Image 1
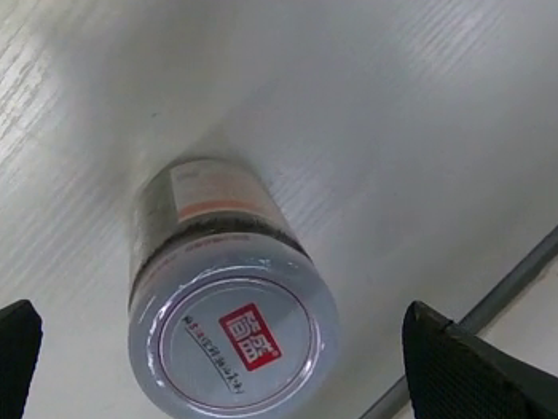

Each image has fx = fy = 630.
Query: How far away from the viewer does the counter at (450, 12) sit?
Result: 25.5 cm or so.
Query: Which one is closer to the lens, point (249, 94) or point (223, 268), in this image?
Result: The nearer one is point (223, 268).
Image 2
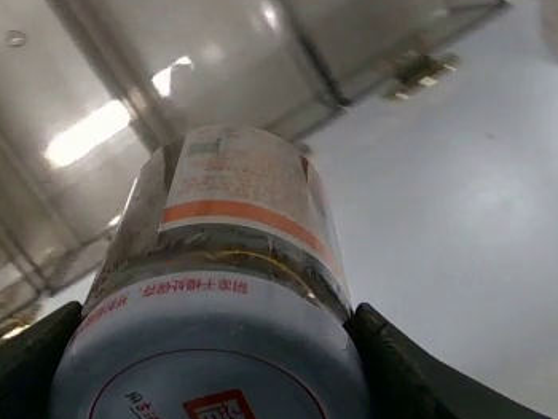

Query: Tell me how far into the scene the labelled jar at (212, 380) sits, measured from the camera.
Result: Around 10.8 cm.
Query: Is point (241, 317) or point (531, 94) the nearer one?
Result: Point (241, 317), it seems.
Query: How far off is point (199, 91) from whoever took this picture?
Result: 32.9 cm.
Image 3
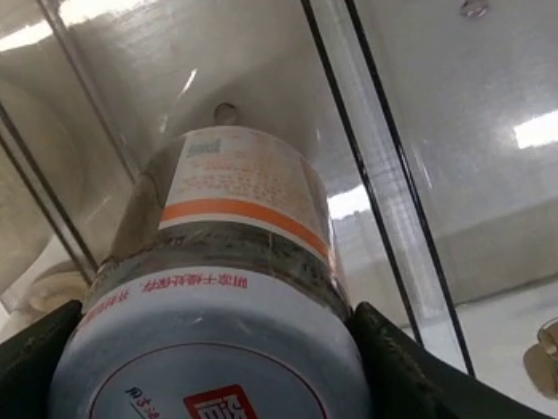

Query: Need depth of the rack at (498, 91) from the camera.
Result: It's about 20.8 cm away.
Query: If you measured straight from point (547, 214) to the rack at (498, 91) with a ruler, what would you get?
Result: That's roughly 5.1 cm.
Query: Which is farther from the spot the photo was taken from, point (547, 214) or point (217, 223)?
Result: Point (547, 214) is further.
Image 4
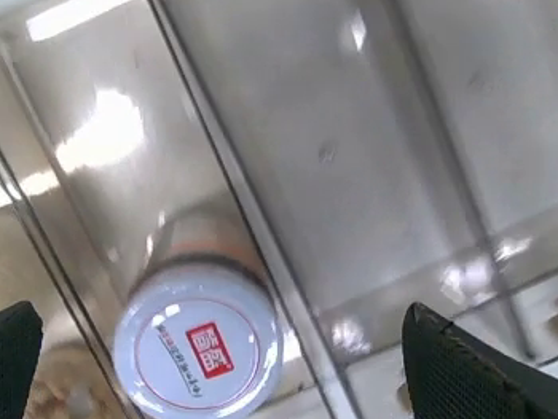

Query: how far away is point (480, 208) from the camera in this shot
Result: Point (480, 208) sits about 32.4 cm away.
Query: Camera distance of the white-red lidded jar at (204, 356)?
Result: The depth is 22.4 cm.
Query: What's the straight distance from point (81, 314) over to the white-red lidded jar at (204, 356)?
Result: Just about 12.0 cm.
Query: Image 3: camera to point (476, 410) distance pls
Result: 8.4 cm or so.
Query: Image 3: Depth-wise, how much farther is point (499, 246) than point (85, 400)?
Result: Point (499, 246) sits 12.5 cm further back.
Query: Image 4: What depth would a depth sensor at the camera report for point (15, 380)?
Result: I'd say 12.8 cm.
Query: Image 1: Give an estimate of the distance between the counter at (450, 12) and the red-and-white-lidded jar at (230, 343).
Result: Just about 16.3 cm.
